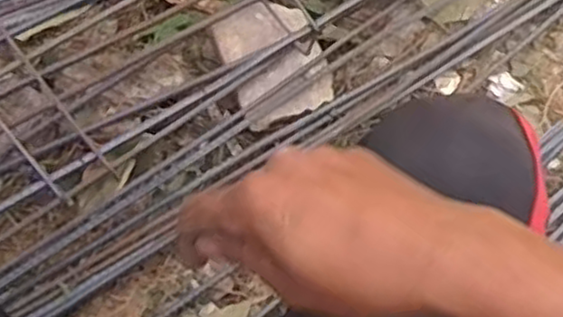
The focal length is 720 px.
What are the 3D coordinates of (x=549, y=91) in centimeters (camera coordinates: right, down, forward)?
(38.0, -9.6, 102.6)

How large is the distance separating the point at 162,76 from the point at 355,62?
0.907 feet

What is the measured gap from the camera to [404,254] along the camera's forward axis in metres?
0.30

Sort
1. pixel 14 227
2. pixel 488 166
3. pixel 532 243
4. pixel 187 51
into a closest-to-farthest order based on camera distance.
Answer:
pixel 532 243 < pixel 488 166 < pixel 14 227 < pixel 187 51

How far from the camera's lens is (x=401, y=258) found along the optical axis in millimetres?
304

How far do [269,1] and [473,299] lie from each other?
758 mm

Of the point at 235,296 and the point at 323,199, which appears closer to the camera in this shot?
the point at 323,199

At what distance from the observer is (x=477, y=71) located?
1021 millimetres

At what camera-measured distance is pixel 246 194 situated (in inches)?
13.00

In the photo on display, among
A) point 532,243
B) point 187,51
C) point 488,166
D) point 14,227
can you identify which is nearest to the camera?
point 532,243

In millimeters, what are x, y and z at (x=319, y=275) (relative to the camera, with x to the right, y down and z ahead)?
(16, 52, 317)

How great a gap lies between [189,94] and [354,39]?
0.806 feet

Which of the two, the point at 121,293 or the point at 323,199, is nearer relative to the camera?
the point at 323,199

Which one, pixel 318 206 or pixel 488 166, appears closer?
pixel 318 206

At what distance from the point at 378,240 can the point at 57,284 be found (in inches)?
25.50

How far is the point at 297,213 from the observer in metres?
0.32

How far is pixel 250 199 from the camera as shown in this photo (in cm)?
32.8

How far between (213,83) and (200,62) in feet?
0.29

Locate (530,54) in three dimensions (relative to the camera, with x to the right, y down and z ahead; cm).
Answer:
(35.8, -14.9, 103.8)

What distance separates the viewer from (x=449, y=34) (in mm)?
1055

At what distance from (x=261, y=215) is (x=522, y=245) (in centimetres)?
11.3

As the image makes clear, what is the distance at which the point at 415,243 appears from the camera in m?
0.30

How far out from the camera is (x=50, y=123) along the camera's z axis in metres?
0.89
